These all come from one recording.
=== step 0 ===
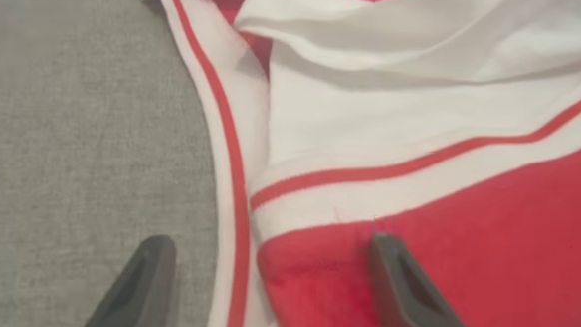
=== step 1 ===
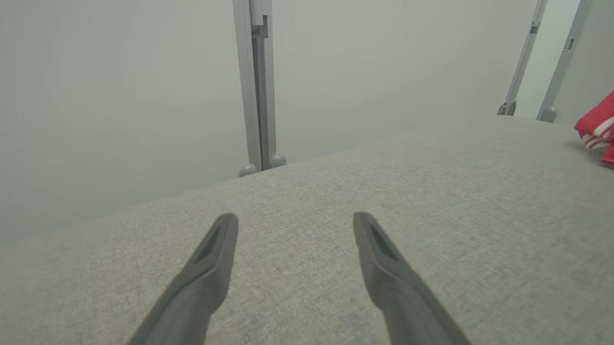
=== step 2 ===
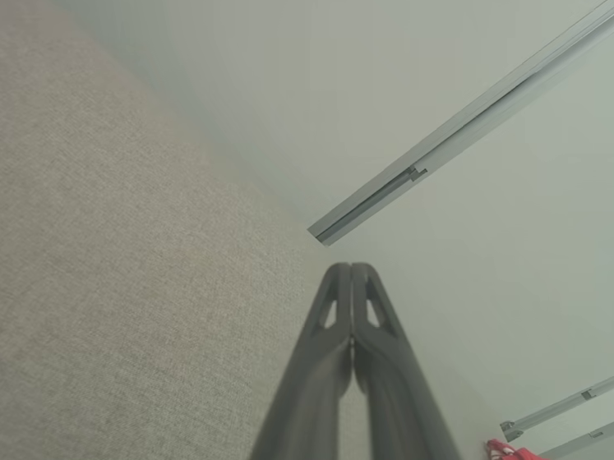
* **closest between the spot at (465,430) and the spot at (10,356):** the spot at (10,356)
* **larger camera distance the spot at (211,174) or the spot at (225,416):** the spot at (211,174)
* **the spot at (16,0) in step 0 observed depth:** 184 millimetres
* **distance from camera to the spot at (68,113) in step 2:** 274 millimetres
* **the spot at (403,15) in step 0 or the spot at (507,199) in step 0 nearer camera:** the spot at (507,199) in step 0
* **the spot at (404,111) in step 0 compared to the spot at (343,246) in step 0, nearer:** the spot at (343,246) in step 0
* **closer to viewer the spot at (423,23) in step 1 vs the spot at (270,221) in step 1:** the spot at (270,221) in step 1
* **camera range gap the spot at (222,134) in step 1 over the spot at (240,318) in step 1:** 413 millimetres
